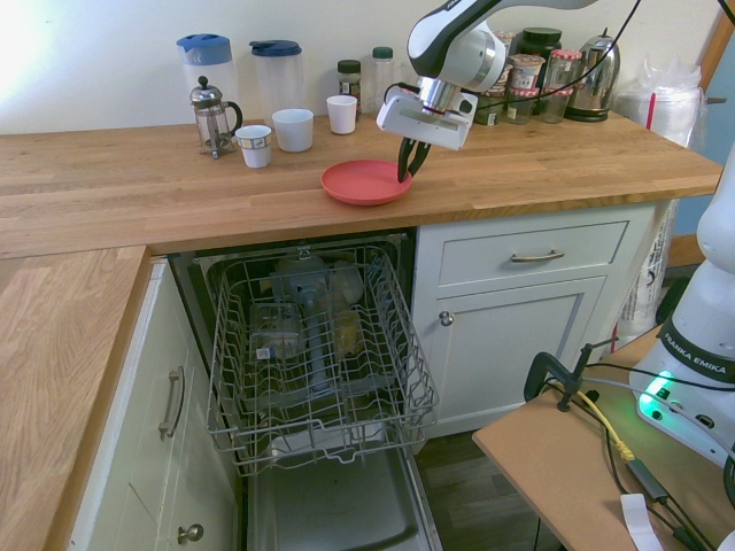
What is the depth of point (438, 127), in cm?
93.0
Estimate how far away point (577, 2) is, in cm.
61.2
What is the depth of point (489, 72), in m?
0.77
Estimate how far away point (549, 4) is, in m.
0.62
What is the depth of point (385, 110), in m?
0.88
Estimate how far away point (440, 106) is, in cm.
87.8
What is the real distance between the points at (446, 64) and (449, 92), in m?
0.13
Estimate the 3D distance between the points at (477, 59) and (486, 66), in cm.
2.3
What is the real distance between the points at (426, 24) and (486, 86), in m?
0.15
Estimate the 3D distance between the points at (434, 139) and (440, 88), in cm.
10.9
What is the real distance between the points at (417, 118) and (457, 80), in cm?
14.1
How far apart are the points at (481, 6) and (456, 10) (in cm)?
4.8
